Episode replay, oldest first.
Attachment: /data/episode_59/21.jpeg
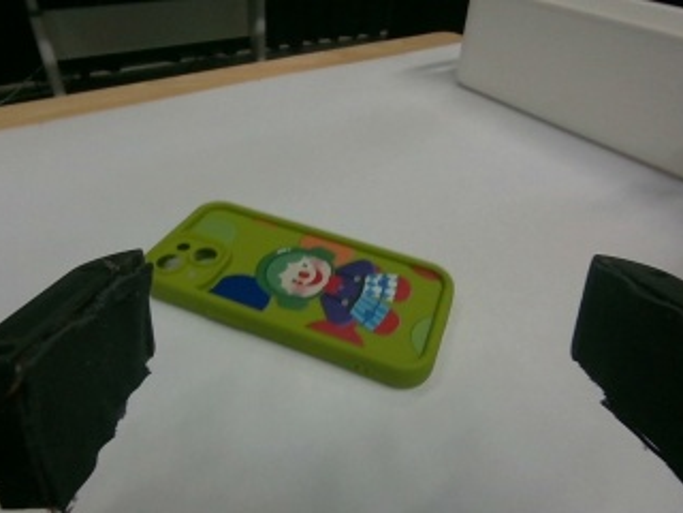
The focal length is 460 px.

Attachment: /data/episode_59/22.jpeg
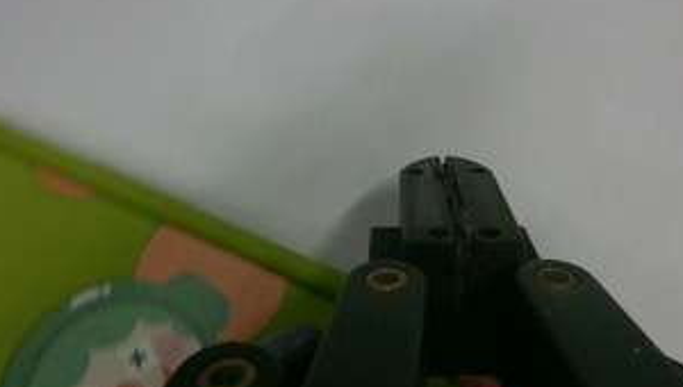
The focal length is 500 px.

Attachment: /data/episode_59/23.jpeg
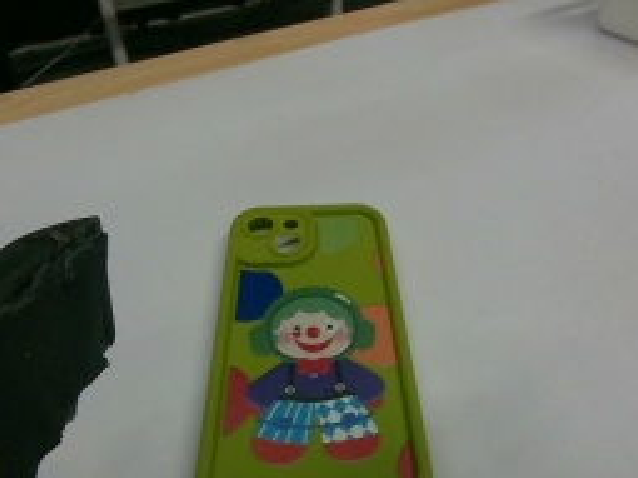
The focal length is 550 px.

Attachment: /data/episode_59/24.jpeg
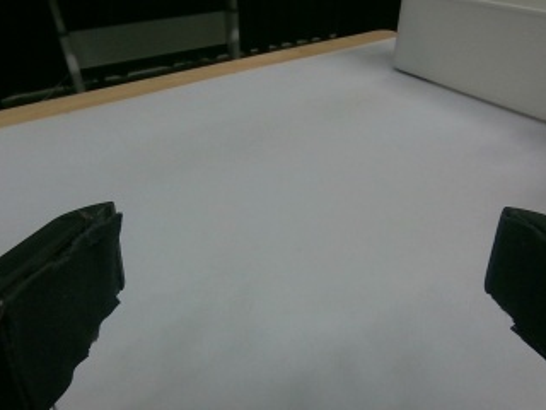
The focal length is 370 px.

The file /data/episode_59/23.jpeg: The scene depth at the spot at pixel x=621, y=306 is 0.235 metres.
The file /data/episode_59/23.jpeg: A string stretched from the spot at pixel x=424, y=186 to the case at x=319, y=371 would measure 0.139 metres.
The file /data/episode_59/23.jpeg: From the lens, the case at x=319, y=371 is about 0.203 metres away.
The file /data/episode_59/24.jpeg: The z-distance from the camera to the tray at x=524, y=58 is 0.358 metres.
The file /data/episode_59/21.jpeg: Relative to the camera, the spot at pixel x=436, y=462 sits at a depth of 0.179 metres.
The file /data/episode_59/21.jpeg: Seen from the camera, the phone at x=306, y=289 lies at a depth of 0.226 metres.
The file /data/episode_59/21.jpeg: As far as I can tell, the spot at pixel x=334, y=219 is 0.291 metres from the camera.
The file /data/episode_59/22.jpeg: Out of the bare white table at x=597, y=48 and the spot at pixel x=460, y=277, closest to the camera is the spot at pixel x=460, y=277.
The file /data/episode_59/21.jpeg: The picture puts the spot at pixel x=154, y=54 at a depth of 2.001 metres.
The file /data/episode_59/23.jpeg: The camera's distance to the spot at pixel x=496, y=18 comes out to 0.484 metres.
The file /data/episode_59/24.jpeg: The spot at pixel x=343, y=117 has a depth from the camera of 0.373 metres.
